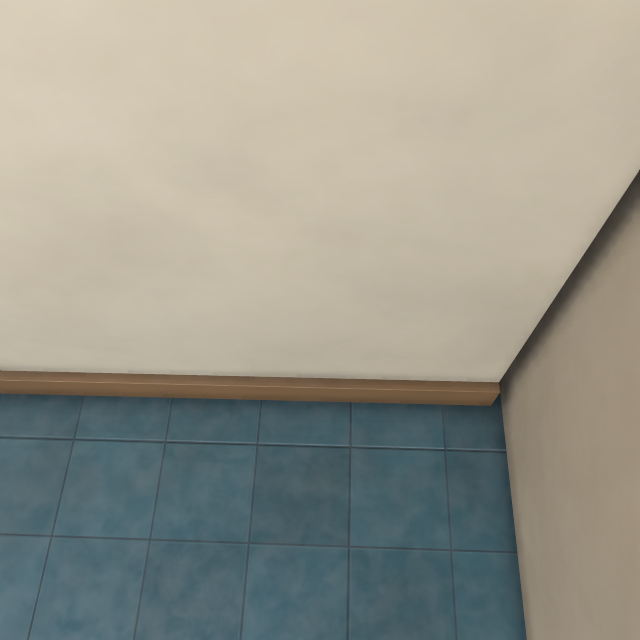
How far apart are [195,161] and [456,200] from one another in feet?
0.913

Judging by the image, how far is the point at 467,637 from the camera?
3.222ft

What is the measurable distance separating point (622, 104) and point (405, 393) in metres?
0.694

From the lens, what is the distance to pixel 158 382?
3.688 feet

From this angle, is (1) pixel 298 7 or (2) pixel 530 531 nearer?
(1) pixel 298 7

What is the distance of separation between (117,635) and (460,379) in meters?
0.743

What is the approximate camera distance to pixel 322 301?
85.1 cm

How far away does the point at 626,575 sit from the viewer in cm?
64.1

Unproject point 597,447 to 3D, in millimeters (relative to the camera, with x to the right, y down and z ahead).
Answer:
(338, 155, 721)

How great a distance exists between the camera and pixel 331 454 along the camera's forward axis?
1.128m

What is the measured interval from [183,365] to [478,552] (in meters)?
0.624

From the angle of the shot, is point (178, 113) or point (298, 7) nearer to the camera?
point (298, 7)

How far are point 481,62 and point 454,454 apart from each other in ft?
2.624

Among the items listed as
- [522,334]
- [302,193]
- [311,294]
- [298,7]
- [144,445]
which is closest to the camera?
[298,7]

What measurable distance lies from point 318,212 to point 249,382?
528 mm

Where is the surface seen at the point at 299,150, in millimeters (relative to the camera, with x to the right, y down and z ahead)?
(-20, -166, 580)

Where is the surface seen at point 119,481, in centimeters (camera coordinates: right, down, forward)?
(-37.9, 30.5, 111.7)

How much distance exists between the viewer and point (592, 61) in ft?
1.567

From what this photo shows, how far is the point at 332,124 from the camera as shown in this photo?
1.799 ft

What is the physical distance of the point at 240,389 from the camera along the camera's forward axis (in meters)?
1.133

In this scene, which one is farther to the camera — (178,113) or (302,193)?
(302,193)

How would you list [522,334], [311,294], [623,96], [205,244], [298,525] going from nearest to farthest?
[623,96], [205,244], [311,294], [522,334], [298,525]

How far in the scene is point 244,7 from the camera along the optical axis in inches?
17.58
